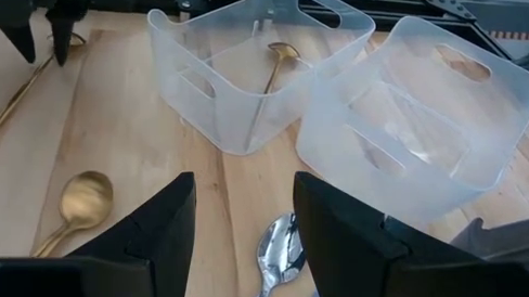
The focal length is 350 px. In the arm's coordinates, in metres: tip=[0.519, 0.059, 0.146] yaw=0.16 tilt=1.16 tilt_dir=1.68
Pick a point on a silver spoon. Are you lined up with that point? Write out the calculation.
Silver spoon: at (275, 252)
Where the gripper would land if it went straight down: below the picture
Offset right in the picture ≈ 0.049 m
Offset up in the picture ≈ 0.049 m
Picture right, in the arm's axes = (cos(yaw), sin(yaw)) = (cos(0.16), sin(0.16)) = (0.987, 0.159)
Picture up, in the arm's axes = (-sin(yaw), cos(yaw)) = (-0.159, 0.987)
Move = offset right × picture right + offset up × picture up = 0.049 × (0.987, 0.159) + 0.049 × (-0.159, 0.987) = (0.041, 0.056) m
Goal = tip + move = (0.519, 0.059) + (0.041, 0.056) = (0.560, 0.115) m
Length of the move = √(0.041² + 0.056²) = 0.069 m
Lined up (within 0.02 m)? 0.069 ≥ 0.02, so no
